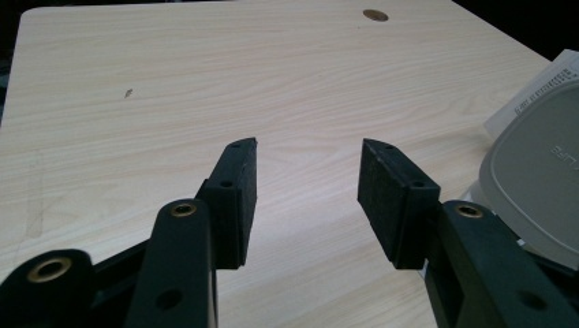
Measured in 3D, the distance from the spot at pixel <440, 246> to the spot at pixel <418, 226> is 9 millimetres.
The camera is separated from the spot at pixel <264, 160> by 292 millimetres.
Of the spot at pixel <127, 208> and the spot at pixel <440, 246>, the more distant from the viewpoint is the spot at pixel <127, 208>.
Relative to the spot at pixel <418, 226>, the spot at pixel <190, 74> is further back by 279 millimetres.
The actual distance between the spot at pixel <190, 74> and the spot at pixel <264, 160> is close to 159 millimetres.
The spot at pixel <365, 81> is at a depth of 406 millimetres.
